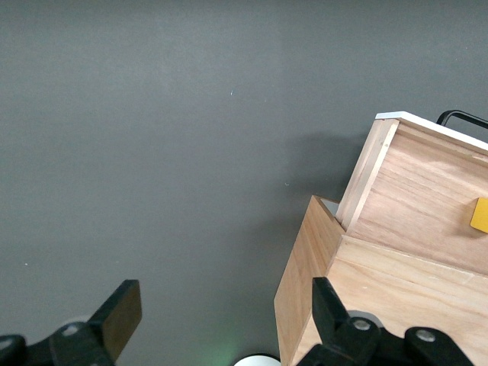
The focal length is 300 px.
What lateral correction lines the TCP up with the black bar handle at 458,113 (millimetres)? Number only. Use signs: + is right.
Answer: +314
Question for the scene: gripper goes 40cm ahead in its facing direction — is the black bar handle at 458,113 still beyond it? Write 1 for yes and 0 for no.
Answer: 0
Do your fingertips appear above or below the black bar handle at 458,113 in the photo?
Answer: below
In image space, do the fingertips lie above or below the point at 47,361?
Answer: above
